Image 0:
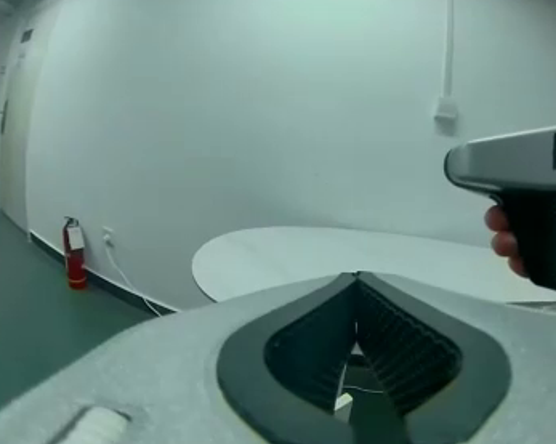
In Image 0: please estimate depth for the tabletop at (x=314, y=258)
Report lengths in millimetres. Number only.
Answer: 756
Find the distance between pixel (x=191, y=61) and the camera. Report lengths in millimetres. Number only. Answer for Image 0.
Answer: 1092
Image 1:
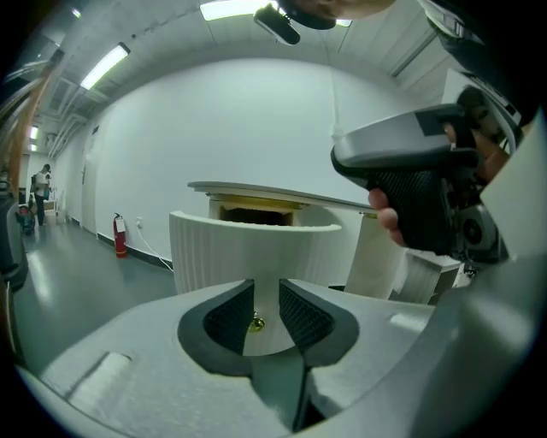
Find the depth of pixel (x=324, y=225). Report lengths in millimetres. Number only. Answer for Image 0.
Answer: 1075
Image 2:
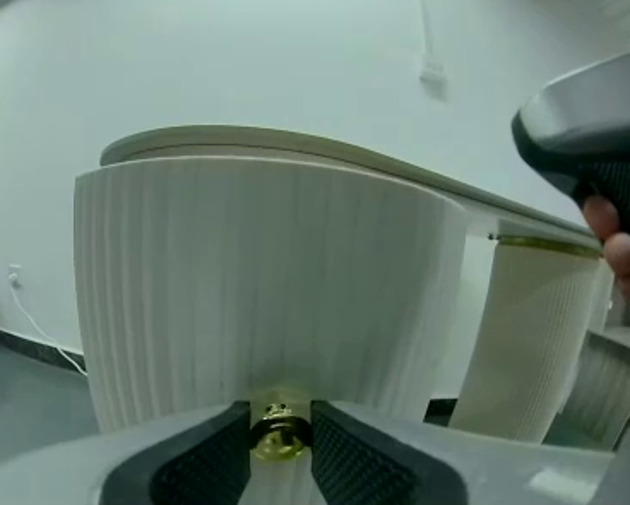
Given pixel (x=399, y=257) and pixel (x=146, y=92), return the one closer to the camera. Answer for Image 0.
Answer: pixel (x=399, y=257)
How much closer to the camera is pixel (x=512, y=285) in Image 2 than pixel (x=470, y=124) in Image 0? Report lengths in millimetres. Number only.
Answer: 188
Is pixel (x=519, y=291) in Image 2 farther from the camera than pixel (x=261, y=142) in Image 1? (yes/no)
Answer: No.
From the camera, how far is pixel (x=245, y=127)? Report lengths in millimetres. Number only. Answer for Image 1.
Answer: 869
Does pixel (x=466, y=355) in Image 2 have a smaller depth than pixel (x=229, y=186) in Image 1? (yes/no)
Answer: No.
